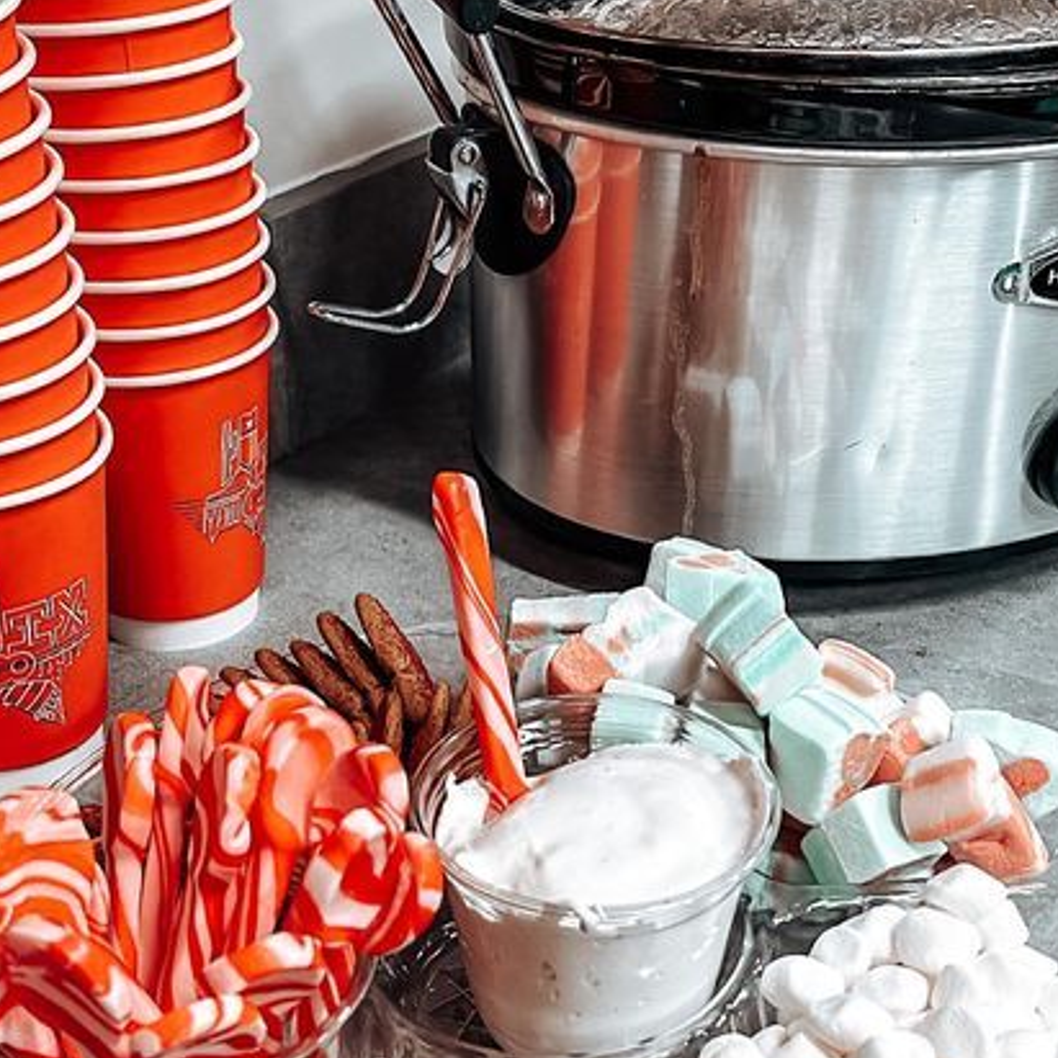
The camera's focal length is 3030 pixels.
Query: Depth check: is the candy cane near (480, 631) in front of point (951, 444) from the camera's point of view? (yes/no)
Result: yes
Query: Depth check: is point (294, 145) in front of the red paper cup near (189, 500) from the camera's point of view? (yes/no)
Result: no
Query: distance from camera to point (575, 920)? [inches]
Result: Close to 29.1 inches.
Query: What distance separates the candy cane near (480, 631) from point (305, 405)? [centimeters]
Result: It's about 35.1 centimeters.
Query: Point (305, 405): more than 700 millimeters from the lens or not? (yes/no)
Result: yes
